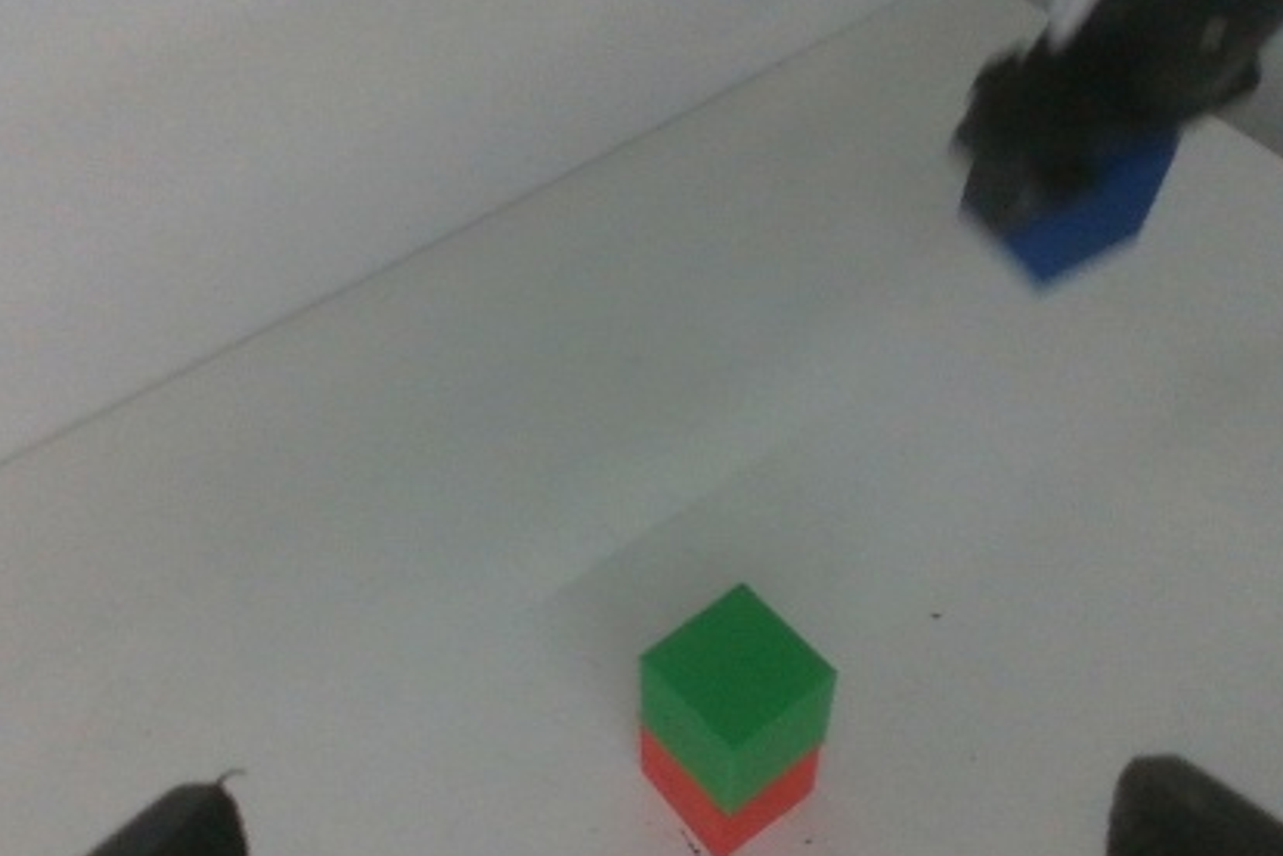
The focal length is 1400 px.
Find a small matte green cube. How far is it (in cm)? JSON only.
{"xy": [739, 683], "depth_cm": 48.6}
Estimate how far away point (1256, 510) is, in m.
0.639
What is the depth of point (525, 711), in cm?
59.8
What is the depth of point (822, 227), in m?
0.760
